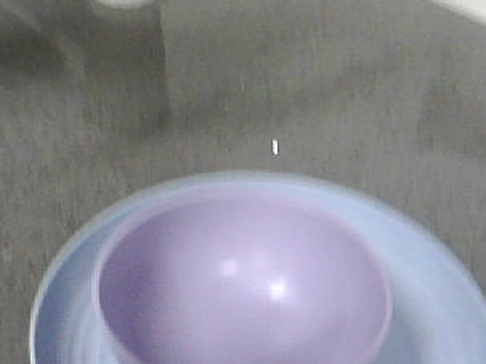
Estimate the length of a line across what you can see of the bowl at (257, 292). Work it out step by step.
Actual size ≈ 13.4 cm
Opposite edges: (93, 288), (390, 296)
Size in pixels = sqrt((390 - 93)^2 + (296 - 288)^2) = 297 px
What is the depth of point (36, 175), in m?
0.490
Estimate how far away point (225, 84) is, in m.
0.582
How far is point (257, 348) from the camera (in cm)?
40.1
